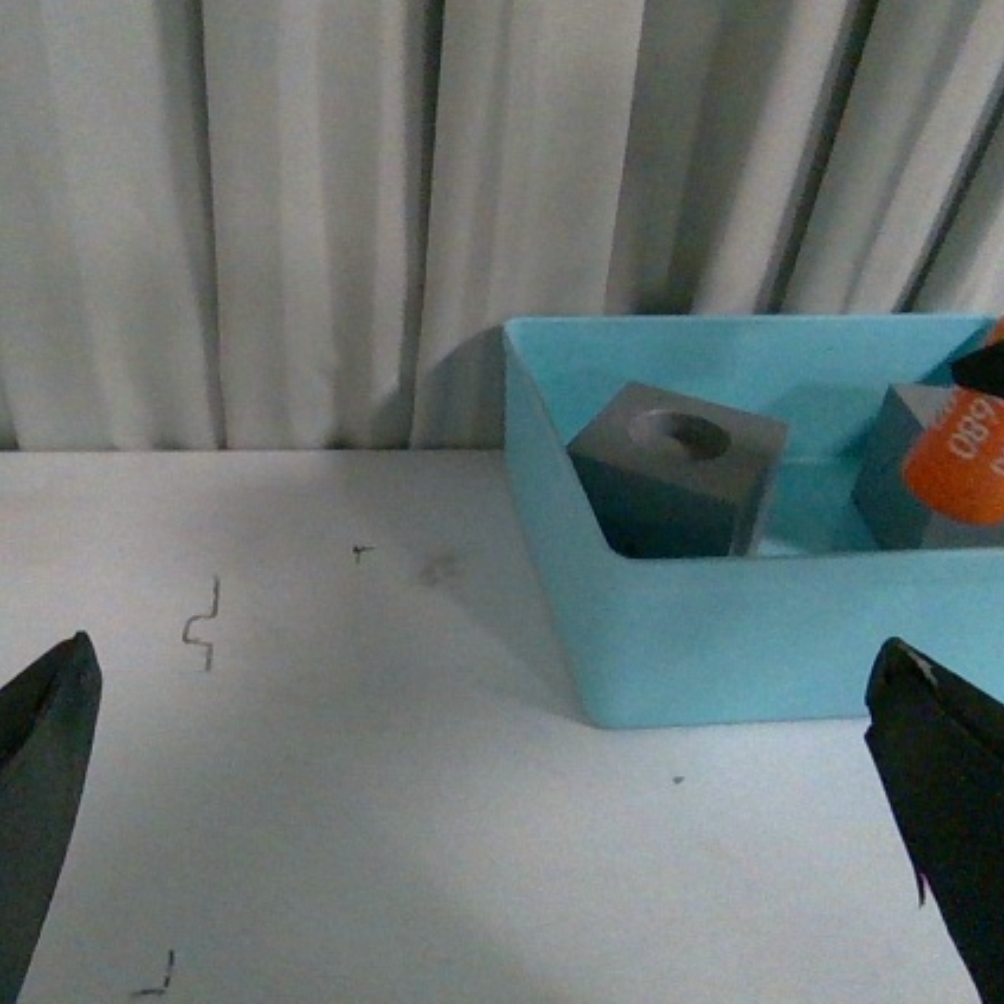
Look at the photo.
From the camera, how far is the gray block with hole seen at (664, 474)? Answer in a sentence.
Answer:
I'd estimate 44.9 cm.
